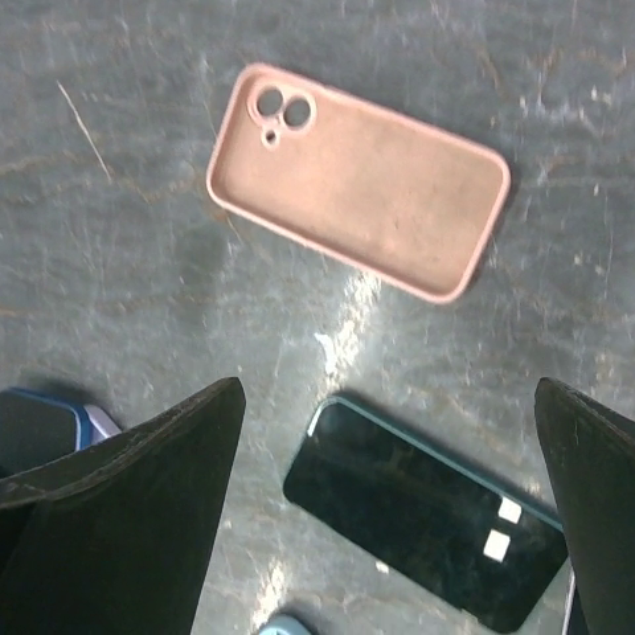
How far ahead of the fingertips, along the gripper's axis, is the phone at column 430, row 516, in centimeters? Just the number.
1.4
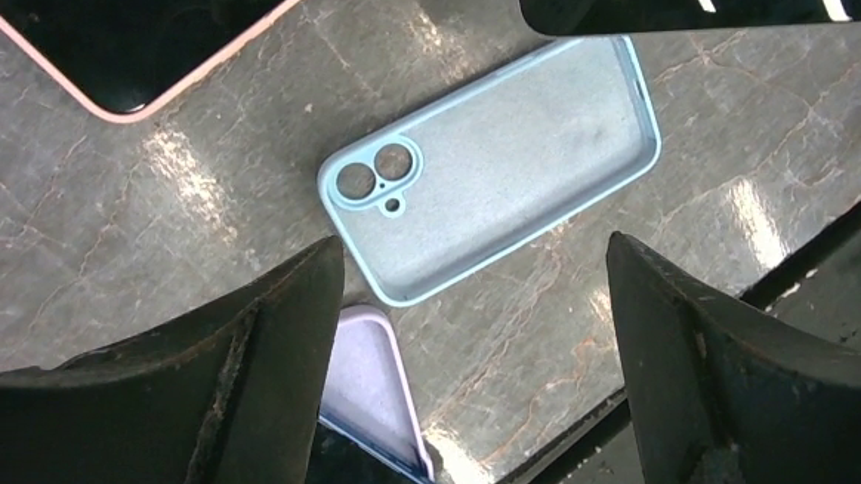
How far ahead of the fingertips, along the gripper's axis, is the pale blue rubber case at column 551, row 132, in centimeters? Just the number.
10.8
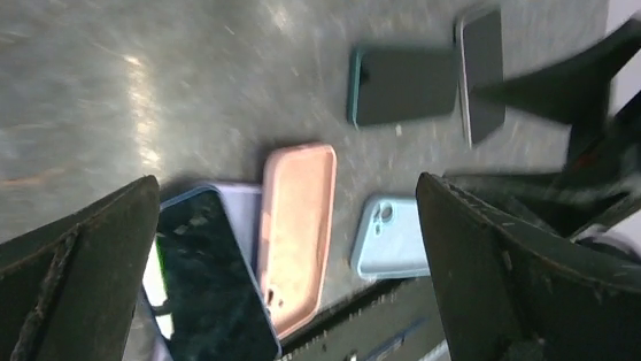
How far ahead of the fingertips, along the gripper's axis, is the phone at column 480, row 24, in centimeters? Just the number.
29.0
